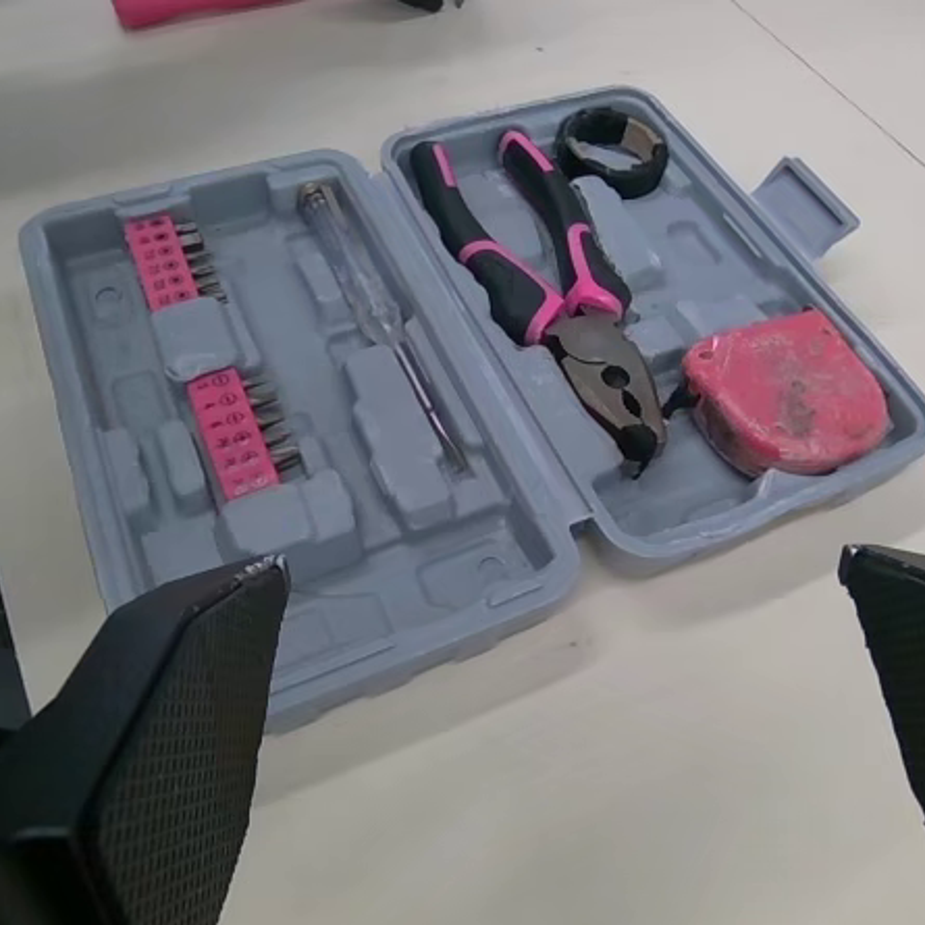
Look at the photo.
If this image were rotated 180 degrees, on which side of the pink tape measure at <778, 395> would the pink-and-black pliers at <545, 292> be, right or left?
Right
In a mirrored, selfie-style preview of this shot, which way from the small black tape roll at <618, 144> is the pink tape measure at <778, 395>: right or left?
Left
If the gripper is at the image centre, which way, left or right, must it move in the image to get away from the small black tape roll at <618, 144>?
Left
